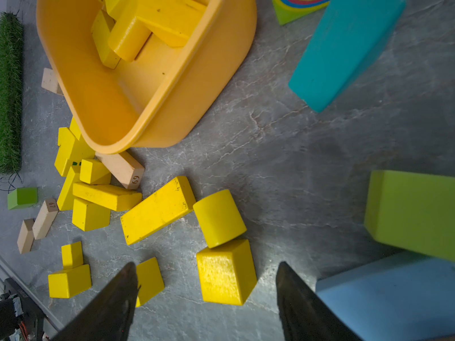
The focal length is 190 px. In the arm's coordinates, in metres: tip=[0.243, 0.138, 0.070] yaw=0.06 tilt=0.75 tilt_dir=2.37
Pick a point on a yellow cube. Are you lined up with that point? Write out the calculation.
Yellow cube: pixel (217, 212)
Spot straight below the gripper: (232, 253)
Gap right in the picture: about -0.012 m
Gap up in the picture: about 0.023 m
Picture right, in the arm's axes = (cos(yaw), sin(yaw)) = (cos(0.06), sin(0.06)) = (0.998, 0.060)
Picture up, in the arm's axes = (-sin(yaw), cos(yaw)) = (-0.060, 0.998)
Move = gap right * picture right + gap up * picture up = -0.012 * (0.998, 0.060) + 0.023 * (-0.060, 0.998) = (-0.013, 0.022) m
Target = tip + move = (0.243, 0.138) + (-0.013, 0.022) = (0.230, 0.160) m
Distance to move = sqrt((-0.013)^2 + 0.022^2) = 0.026 m
Lined up (within 0.02 m)? 0.026 >= 0.02, so no
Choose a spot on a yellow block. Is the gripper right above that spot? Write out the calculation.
Yellow block: pixel (167, 205)
Spot straight below the gripper: (232, 253)
Gap right in the picture: about -0.067 m
Gap up in the picture: about 0.022 m
Picture right, in the arm's axes = (cos(yaw), sin(yaw)) = (cos(0.06), sin(0.06)) = (0.998, 0.060)
Picture up, in the arm's axes = (-sin(yaw), cos(yaw)) = (-0.060, 0.998)
Move = gap right * picture right + gap up * picture up = -0.067 * (0.998, 0.060) + 0.022 * (-0.060, 0.998) = (-0.068, 0.018) m
Target = tip + move = (0.243, 0.138) + (-0.068, 0.018) = (0.175, 0.156) m
Distance to move = sqrt((-0.068)^2 + 0.018^2) = 0.070 m
Lined up (within 0.02 m)? 0.070 >= 0.02, so no
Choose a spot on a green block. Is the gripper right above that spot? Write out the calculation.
Green block: pixel (420, 217)
Spot straight below the gripper: (232, 253)
Gap right in the picture: about 0.084 m
Gap up in the picture: about 0.030 m
Picture right, in the arm's axes = (cos(yaw), sin(yaw)) = (cos(0.06), sin(0.06)) = (0.998, 0.060)
Picture up, in the arm's axes = (-sin(yaw), cos(yaw)) = (-0.060, 0.998)
Move = gap right * picture right + gap up * picture up = 0.084 * (0.998, 0.060) + 0.030 * (-0.060, 0.998) = (0.082, 0.035) m
Target = tip + move = (0.243, 0.138) + (0.082, 0.035) = (0.325, 0.173) m
Distance to move = sqrt(0.082^2 + 0.035^2) = 0.089 m
Lined up (within 0.02 m)? 0.089 >= 0.02, so no
